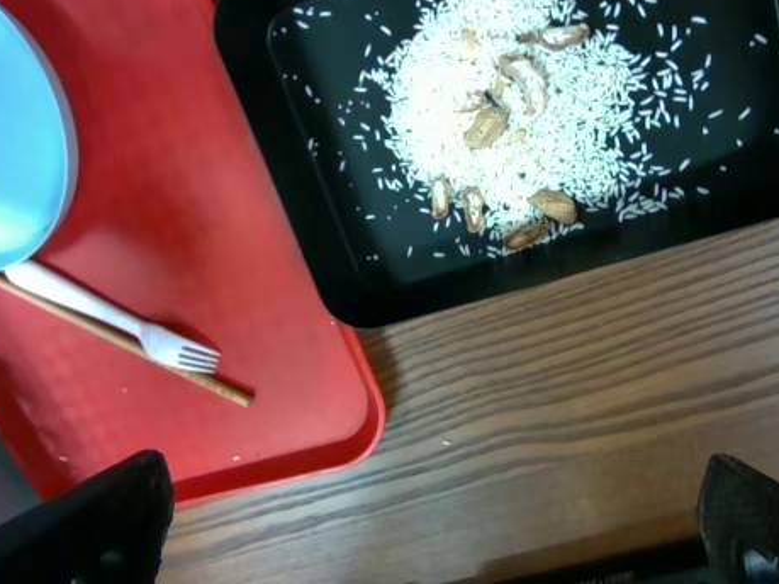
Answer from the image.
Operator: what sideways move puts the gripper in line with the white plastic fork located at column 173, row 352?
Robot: 176 millimeters left
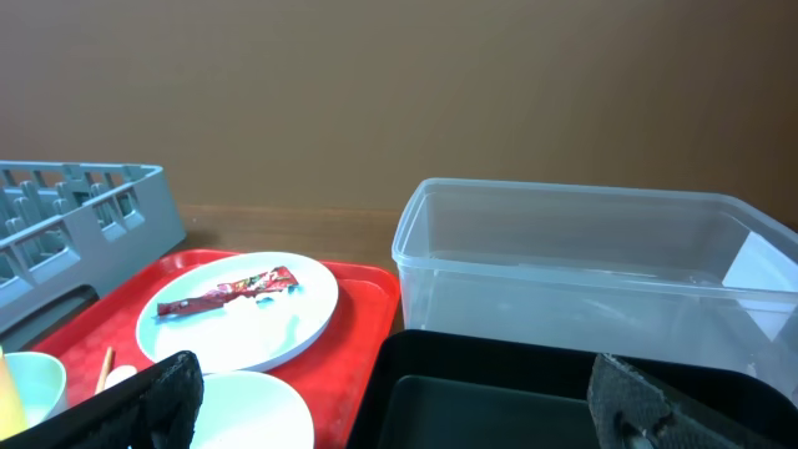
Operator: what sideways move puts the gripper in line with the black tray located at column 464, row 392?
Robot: 53 millimeters right
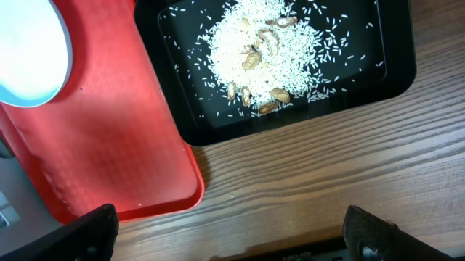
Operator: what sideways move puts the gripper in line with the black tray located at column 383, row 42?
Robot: 172 millimeters right
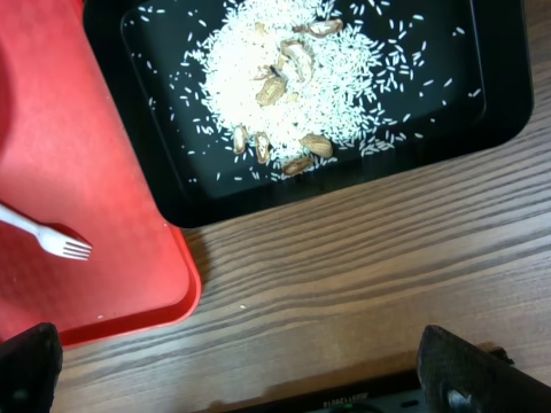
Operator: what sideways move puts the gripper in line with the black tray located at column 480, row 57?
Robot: 170 millimeters right
